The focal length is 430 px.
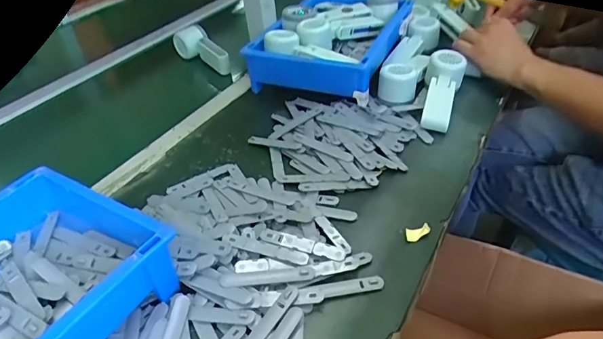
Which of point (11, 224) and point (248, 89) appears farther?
point (248, 89)

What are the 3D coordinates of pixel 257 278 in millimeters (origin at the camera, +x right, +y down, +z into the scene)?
(-45, 111, 444)

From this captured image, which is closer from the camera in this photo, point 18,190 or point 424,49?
point 18,190

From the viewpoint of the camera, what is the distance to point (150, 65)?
123.2 centimetres

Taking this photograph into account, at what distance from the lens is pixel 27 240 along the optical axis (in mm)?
477

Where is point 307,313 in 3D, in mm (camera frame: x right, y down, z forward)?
(6, 141, 426)

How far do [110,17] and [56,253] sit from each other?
104.5 centimetres

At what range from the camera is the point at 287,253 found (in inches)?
18.15

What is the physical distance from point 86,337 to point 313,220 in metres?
0.255

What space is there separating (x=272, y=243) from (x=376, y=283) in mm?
118

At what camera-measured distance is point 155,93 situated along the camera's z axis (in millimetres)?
1282

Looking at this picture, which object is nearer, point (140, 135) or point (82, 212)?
point (82, 212)

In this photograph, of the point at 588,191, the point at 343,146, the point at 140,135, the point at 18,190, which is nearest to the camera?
the point at 18,190

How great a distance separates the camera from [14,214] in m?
0.481

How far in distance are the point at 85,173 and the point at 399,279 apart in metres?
1.206

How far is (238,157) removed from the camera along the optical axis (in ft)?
2.047

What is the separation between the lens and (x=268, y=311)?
420mm

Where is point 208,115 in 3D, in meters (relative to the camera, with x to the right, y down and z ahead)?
(-0.156, -0.090, 0.728)

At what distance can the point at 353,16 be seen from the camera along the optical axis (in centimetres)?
78.8

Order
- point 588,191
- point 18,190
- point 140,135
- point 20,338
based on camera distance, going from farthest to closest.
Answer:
point 140,135 > point 588,191 > point 18,190 > point 20,338

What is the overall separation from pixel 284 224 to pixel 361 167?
0.450 feet

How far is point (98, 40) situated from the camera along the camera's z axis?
4.064 ft

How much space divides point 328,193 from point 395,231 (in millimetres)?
97
